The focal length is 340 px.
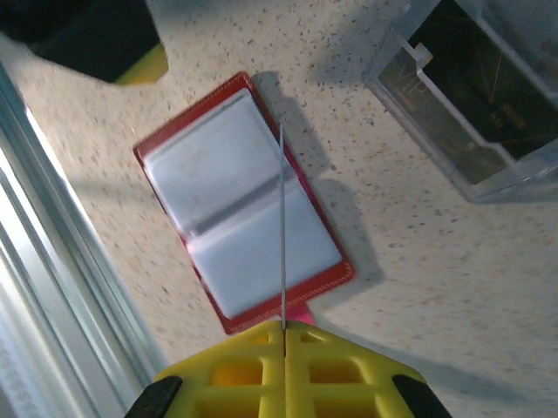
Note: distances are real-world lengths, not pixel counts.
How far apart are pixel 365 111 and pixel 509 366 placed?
180 millimetres

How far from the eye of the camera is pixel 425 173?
8.30 inches

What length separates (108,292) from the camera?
0.277m

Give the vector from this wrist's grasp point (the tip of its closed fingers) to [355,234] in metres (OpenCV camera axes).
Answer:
(0.048, -0.020, 0.131)

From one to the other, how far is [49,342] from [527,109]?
0.384 metres

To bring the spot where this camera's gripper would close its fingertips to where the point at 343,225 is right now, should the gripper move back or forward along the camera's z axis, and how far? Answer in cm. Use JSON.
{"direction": "forward", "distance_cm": 13.3}

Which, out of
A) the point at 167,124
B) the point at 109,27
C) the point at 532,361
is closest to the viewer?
the point at 109,27

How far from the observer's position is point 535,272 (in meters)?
0.199

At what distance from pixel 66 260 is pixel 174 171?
0.437ft

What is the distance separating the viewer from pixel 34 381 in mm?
304

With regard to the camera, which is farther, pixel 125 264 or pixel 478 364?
pixel 125 264

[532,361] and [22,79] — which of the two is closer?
[532,361]

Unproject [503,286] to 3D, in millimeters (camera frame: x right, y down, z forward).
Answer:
(135, 44, 204)

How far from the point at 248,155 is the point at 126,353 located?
0.191 m

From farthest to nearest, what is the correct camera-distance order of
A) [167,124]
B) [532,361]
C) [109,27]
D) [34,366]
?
1. [34,366]
2. [167,124]
3. [532,361]
4. [109,27]

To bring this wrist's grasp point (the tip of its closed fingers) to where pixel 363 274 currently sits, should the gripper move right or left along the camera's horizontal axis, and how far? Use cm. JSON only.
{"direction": "right", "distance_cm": 5.3}

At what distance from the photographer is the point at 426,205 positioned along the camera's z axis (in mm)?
212

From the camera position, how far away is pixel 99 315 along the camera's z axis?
280 millimetres

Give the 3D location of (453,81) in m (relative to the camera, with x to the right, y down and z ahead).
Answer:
(0.090, -0.068, 0.176)

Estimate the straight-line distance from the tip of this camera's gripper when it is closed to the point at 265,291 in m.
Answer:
0.142

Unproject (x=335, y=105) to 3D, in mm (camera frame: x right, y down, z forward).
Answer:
(36, -70, 222)

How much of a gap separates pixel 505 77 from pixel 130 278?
10.95 inches

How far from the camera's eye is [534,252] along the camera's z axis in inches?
7.81

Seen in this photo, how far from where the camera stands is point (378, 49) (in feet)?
0.695

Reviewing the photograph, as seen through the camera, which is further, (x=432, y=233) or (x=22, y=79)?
(x=22, y=79)

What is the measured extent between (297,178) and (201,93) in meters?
0.095

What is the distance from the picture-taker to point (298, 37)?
0.738 ft
